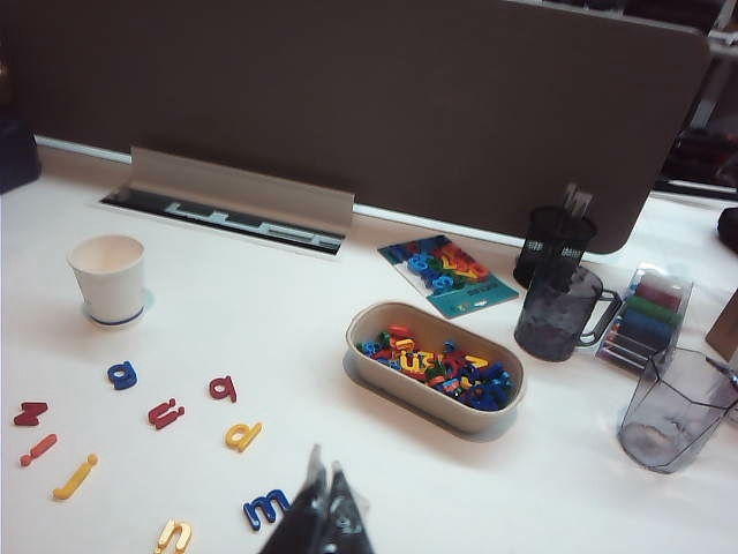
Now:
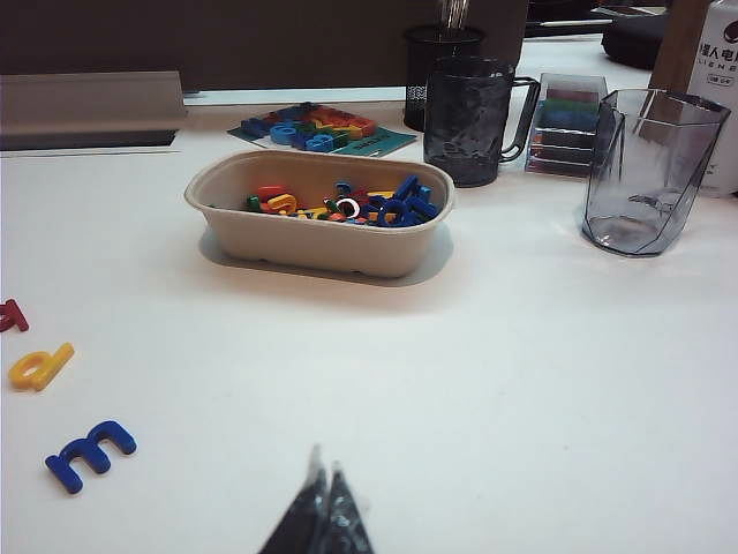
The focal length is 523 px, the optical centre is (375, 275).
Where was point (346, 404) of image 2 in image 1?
[413, 525]
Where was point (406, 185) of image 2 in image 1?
[492, 369]
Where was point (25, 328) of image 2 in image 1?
[234, 400]
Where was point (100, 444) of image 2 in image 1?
[272, 503]
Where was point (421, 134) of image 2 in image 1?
[523, 294]
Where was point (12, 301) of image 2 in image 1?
[228, 377]
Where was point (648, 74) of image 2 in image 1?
out of view
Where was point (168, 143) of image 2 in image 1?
[334, 252]
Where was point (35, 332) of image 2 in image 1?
[239, 405]
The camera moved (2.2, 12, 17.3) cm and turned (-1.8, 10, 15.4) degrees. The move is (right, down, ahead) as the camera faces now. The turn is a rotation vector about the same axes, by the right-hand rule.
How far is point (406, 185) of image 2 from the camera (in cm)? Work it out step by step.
Match in image 1: (492, 369)
Lens distortion: small
Without the rotation = (492, 369) rotated by (1.8, -10, -15.4) degrees = (417, 329)
Shift in y = 329 − 185 = 144 px
Pixels from centre = 329 − 275 = 54 px
Depth = (focal length × move down − pixels from centre × move ahead) ÷ shift = (523 × 12 − 54 × 17.3) ÷ 144 = (6276 − 934.2) ÷ 144 = 5341.8 ÷ 144 = 37.1 cm
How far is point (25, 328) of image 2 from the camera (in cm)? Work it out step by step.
Match in image 1: (234, 400)
Lens distortion: small
Without the rotation = (234, 400) rotated by (1.8, -10, -15.4) degrees = (172, 437)
Shift in x = 172 − 25 = 147 px
Pixels from centre = 172 − 375 = -203 px
Depth = (focal length × move right − pixels from centre × move ahead) ÷ shift = (523 × 2.2 − (-203) × 17.3) ÷ 147 = (1150.6 − (-3511.9)) ÷ 147 = 4662.5 ÷ 147 = 31.7 cm
